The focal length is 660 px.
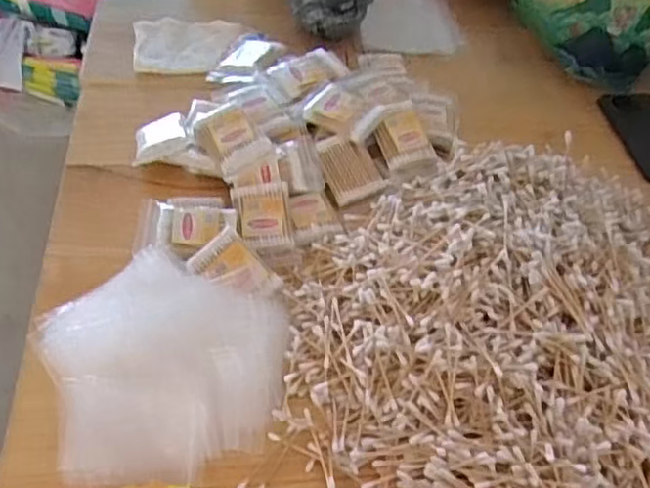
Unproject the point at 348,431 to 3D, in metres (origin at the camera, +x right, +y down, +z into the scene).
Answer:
(0.018, 0.145, 0.502)

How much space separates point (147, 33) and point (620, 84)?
607mm

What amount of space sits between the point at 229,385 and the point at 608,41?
0.65 metres

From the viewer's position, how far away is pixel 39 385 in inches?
20.08

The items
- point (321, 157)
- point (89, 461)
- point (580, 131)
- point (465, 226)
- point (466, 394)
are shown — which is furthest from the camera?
point (580, 131)

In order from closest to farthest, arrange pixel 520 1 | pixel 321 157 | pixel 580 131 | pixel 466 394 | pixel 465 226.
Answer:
pixel 466 394 → pixel 465 226 → pixel 321 157 → pixel 580 131 → pixel 520 1

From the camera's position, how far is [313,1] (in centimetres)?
86.6

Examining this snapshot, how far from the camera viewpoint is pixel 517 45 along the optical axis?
0.95m

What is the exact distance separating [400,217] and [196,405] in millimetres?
255

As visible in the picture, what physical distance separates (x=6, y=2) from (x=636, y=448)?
1676mm

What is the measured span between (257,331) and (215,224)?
12.8 cm

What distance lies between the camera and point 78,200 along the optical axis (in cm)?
64.4

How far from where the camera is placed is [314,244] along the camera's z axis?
0.63 m

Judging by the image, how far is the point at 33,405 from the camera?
1.642 feet

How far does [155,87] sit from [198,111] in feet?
0.27

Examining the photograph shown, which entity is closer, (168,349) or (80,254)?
(168,349)

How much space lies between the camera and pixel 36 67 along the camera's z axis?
5.170 ft

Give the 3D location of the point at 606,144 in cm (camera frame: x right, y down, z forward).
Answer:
(33.4, -11.7, 80.4)

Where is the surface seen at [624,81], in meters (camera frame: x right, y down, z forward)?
(0.377, -0.204, 0.859)

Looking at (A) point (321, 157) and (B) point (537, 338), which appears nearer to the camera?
(B) point (537, 338)

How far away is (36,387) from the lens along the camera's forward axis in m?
0.51

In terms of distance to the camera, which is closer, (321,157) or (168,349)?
(168,349)

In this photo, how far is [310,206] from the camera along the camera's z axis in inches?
26.25
